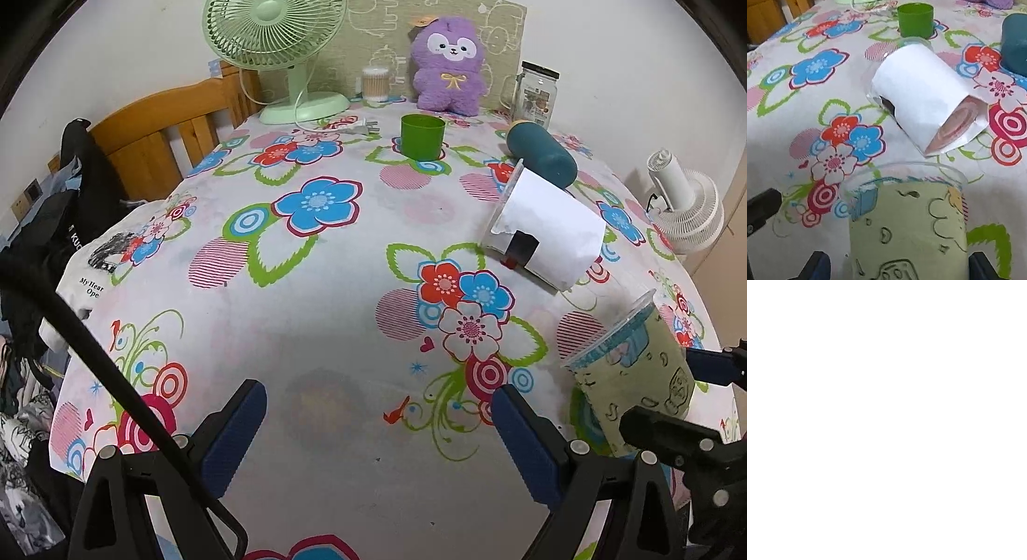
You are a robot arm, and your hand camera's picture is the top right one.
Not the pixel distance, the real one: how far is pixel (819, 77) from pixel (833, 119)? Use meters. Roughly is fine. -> approx 0.09 meters
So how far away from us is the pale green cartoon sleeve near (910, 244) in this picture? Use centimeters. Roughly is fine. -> 9 centimeters.
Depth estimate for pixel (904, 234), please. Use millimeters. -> Somewhere near 97 millimeters.
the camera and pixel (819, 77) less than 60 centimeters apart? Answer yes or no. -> yes
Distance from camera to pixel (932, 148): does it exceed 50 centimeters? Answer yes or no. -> no
